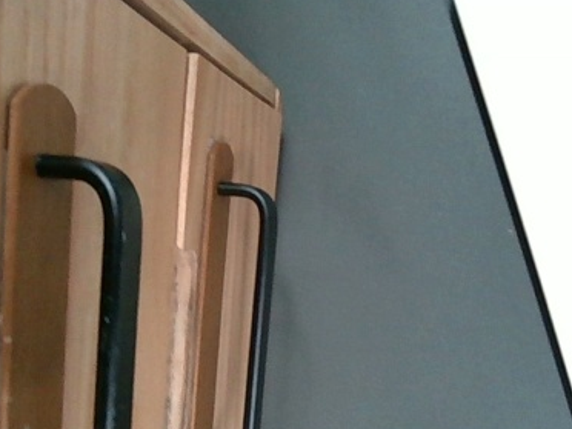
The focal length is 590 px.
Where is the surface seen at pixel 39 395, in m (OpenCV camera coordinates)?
(-0.079, 0.058, 0.180)

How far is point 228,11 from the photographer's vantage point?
18.25 inches

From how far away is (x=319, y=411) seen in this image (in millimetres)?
437

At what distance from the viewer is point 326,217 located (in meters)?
0.44

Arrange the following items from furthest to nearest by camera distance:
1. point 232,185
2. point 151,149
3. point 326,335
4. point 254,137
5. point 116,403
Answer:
point 326,335
point 254,137
point 232,185
point 151,149
point 116,403

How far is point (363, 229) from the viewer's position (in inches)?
17.00

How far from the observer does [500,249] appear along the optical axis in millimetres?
407

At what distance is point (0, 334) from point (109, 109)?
0.309 ft

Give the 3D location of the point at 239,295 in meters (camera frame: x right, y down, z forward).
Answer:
(-0.029, 0.051, 0.363)

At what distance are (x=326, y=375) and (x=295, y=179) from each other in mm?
149

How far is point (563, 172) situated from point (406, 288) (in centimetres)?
12.6

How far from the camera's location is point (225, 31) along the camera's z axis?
46.4 cm

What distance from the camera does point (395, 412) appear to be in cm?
42.1

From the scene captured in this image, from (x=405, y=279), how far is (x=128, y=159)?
0.25 m

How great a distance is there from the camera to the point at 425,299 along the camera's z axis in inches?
16.47

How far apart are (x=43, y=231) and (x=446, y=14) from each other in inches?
13.02

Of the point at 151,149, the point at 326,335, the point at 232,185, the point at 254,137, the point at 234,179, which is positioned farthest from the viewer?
the point at 326,335

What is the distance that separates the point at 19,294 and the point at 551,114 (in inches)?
13.71

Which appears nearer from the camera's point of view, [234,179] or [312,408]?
[234,179]

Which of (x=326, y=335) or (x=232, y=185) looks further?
(x=326, y=335)

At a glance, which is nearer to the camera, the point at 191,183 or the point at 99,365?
the point at 99,365

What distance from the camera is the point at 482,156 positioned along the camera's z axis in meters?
0.41

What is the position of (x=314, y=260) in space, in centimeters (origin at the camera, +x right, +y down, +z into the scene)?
(2.1, 3.5, 44.1)
